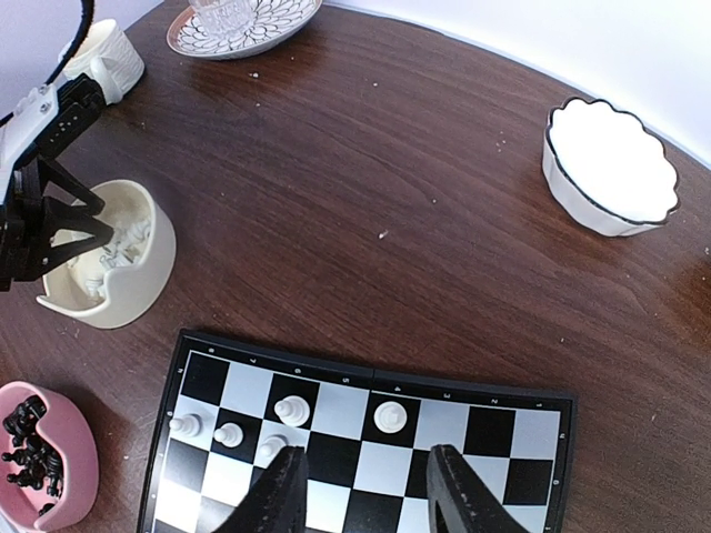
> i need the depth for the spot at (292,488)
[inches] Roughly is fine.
about 3 in
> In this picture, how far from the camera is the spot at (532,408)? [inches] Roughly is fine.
about 9 in
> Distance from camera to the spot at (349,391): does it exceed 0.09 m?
yes
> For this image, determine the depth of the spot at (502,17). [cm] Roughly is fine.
about 36 cm
